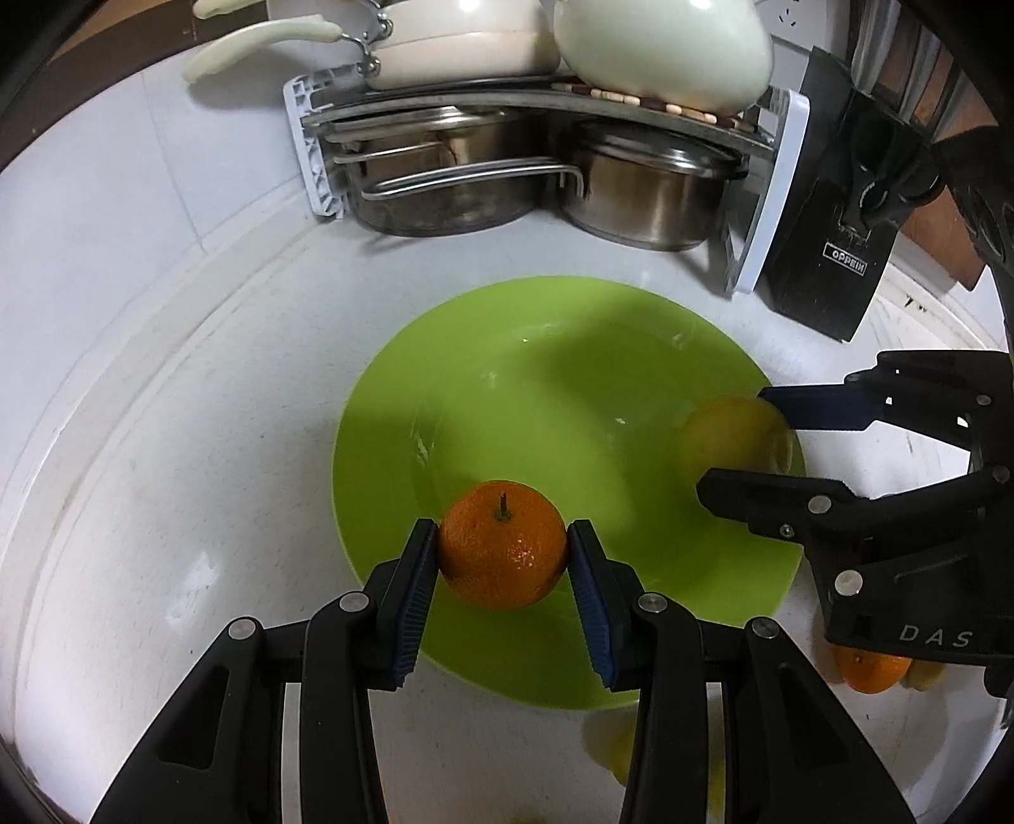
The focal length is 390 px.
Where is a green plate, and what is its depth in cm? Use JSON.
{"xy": [552, 381], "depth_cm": 19.7}
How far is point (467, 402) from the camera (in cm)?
18.9
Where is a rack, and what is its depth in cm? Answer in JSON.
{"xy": [539, 99], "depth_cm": 18.0}
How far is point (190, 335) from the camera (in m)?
0.249
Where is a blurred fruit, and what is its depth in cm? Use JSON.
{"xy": [736, 438], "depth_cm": 11.8}
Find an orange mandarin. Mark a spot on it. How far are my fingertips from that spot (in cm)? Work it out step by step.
Where the fingertips would meet: at (501, 531), depth ≈ 13.1 cm
Orange mandarin: at (502, 544), depth ≈ 10.3 cm
Ahead = object depth − fingertip depth = 10.3 − 13.1 = -2.8 cm
Right of the fingertips ≈ 0.0 cm
Down from the fingertips ≈ -0.4 cm
Total distance = √(ahead² + right² + down²) = √((-2.8)² + 0.0² + (-0.4)²) = 2.8 cm
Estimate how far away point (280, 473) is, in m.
0.176
